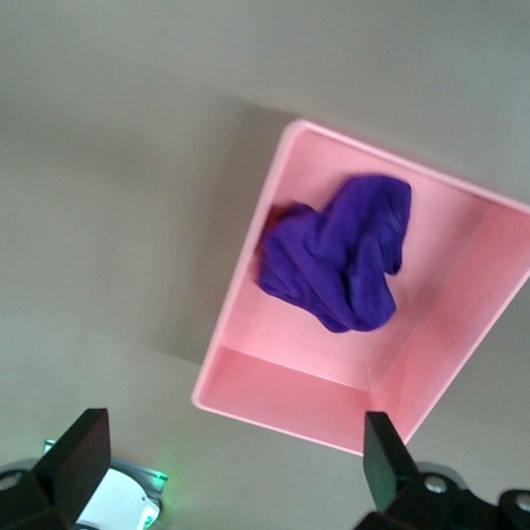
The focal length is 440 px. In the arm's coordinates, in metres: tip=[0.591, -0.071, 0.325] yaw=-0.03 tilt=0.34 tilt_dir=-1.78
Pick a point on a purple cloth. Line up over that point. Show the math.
Purple cloth: pixel (341, 251)
Spot straight below the gripper: (276, 184)
Gap right in the image ≈ 0.068 m
Gap up in the image ≈ -0.061 m
Image right, in the arm's axes = (cos(yaw), sin(yaw)) = (cos(-0.03), sin(-0.03)) = (1.000, -0.030)
Image up, in the arm's axes = (-sin(yaw), cos(yaw)) = (0.030, 1.000)
Move = gap right · image right + gap up · image up = 0.068 · (1.000, -0.030) + (-0.061) · (0.030, 1.000) = (0.066, -0.063) m
Target = tip + move = (0.591, -0.071) + (0.066, -0.063) = (0.657, -0.134) m
Distance to move = √(0.066² + (-0.063)²) = 0.091 m
Lined up to begin with (within 0.02 m)? 0.091 ≥ 0.02, so no
